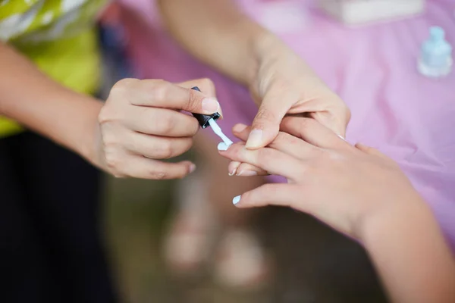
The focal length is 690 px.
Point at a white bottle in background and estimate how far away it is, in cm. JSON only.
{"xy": [435, 55], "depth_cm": 57.9}
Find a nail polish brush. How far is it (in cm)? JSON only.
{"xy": [214, 125], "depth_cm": 52.6}
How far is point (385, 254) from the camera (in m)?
0.464
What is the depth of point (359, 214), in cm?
47.2
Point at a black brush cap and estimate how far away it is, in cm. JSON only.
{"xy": [205, 117], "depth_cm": 52.0}
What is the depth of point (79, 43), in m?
0.704
